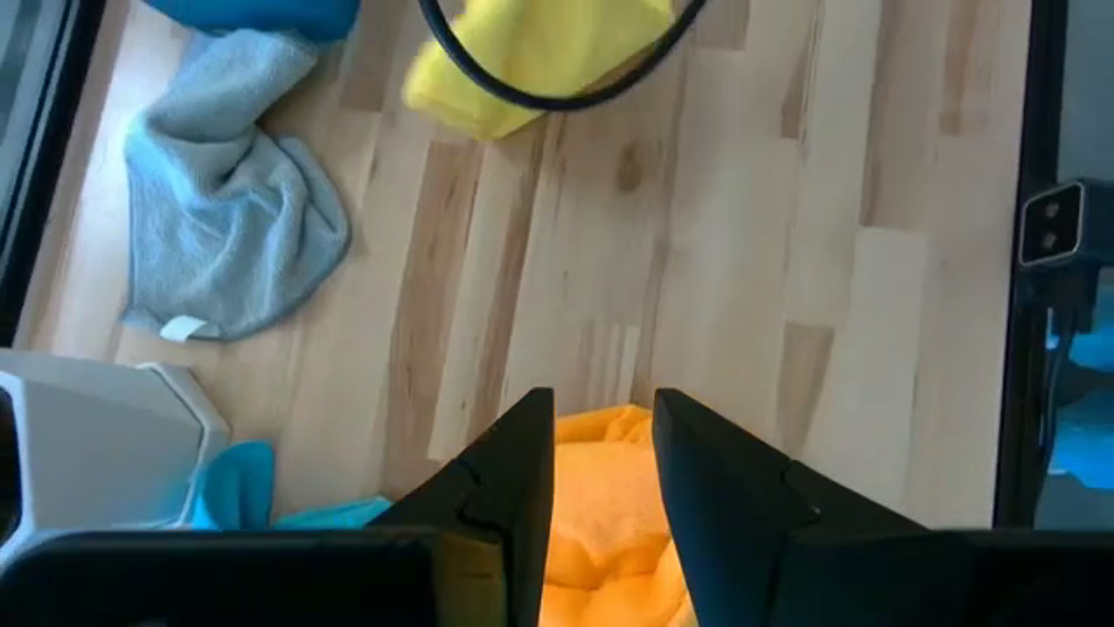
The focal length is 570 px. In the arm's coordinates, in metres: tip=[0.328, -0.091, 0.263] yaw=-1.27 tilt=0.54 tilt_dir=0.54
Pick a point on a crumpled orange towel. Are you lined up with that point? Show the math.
Crumpled orange towel: at (599, 504)
Where the gripper would land: (635, 418)
Gap right in the picture ≈ -0.020 m
Gap up in the picture ≈ -0.048 m
Picture right, in the arm's axes = (cos(yaw), sin(yaw)) = (cos(-1.27), sin(-1.27)) = (0.296, -0.955)
Picture up, in the arm's axes = (-sin(yaw), cos(yaw)) = (0.955, 0.296)
Move = gap right * picture right + gap up * picture up = -0.020 * (0.296, -0.955) + (-0.048) * (0.955, 0.296) = (-0.052, 0.005) m
New position = tip + move = (0.328, -0.091) + (-0.052, 0.005) = (0.276, -0.086) m
Distance to move = sqrt((-0.052)^2 + 0.005^2) = 0.052 m
Lined up (within 0.02 m)? 0.052 >= 0.02, so no
